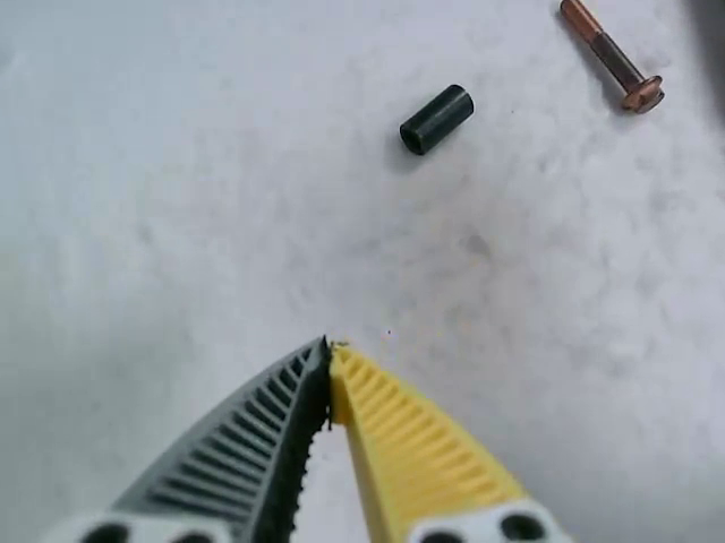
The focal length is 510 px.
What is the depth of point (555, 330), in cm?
22.9
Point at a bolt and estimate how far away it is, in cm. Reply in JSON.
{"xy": [612, 58], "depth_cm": 26.2}
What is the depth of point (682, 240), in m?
0.243
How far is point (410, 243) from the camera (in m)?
0.239
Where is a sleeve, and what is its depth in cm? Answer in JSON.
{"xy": [436, 120], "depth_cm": 24.1}
